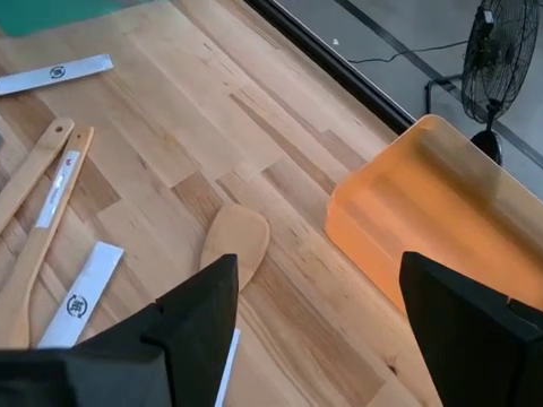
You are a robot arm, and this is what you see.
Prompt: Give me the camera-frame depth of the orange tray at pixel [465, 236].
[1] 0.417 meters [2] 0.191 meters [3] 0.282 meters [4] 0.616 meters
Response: 1

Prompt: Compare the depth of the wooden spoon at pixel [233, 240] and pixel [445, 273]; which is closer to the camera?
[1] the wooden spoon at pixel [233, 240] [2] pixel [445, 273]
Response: 2

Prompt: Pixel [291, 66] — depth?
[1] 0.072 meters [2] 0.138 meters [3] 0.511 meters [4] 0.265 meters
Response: 3

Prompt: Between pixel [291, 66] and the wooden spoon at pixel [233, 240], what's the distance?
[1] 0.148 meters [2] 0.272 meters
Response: 2

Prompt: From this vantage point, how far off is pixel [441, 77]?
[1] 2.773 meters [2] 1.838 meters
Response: 2

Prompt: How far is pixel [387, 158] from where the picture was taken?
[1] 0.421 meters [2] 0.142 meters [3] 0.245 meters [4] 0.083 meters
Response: 1

